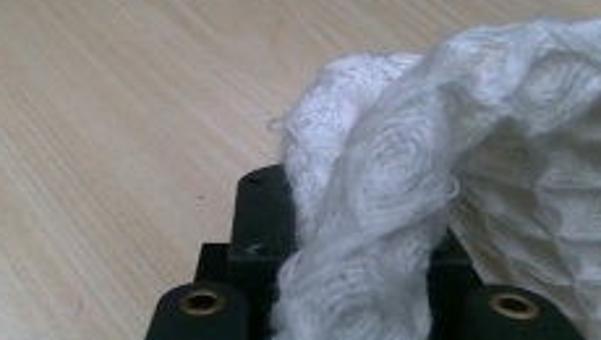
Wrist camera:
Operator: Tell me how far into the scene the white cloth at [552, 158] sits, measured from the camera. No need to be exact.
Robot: 9 centimetres
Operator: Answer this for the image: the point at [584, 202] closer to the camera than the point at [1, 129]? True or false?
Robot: true
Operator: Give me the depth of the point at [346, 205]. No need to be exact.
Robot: 7 centimetres
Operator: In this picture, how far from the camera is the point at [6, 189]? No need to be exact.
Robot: 17 centimetres
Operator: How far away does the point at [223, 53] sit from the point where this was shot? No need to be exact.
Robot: 21 centimetres
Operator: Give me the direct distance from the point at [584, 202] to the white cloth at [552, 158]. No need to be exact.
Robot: 1 centimetre
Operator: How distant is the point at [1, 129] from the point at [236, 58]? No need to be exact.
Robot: 8 centimetres
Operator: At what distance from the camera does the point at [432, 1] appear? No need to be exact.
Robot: 23 centimetres
